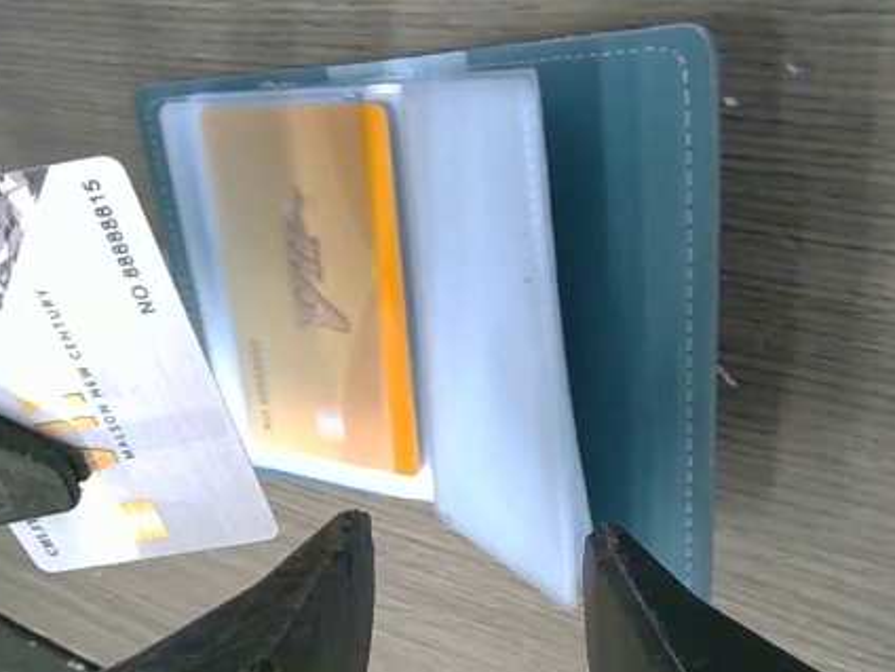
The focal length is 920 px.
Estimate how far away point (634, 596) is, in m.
0.107
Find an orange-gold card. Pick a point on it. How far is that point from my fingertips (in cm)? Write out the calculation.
Where the fingertips would meet: at (476, 542), depth: about 14.9 cm
Orange-gold card: at (300, 172), depth: about 20.4 cm
Ahead = object depth - fingertip depth = 20.4 - 14.9 = 5.5 cm
Right of the fingertips: about -4.1 cm
Down from the fingertips: about -7.7 cm
Total distance = sqrt(ahead^2 + right^2 + down^2) = sqrt(5.5^2 + (-4.1)^2 + (-7.7)^2) = 10.3 cm
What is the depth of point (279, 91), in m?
0.200
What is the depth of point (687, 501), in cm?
16.2
